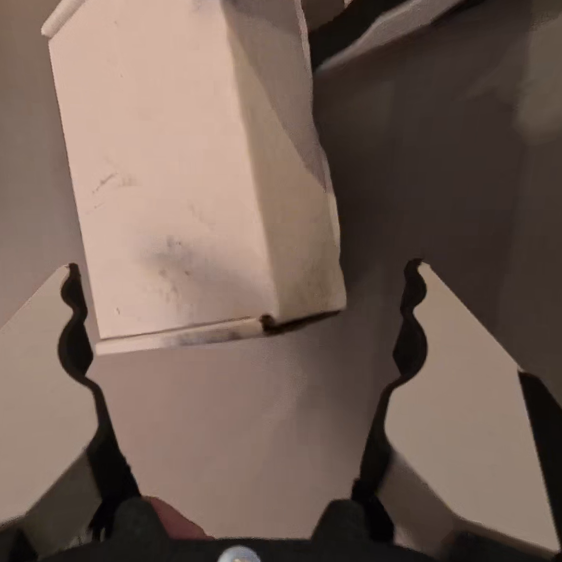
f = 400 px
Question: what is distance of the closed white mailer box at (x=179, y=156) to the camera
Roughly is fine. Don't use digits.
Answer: One hundred forty millimetres

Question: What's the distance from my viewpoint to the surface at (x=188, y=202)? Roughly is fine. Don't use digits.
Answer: One hundred thirty-eight millimetres

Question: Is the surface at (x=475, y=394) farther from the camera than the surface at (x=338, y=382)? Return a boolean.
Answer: False

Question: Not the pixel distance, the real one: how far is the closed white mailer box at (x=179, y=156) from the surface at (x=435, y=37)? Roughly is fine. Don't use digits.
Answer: One hundred forty-four millimetres

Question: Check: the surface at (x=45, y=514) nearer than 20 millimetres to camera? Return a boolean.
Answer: False

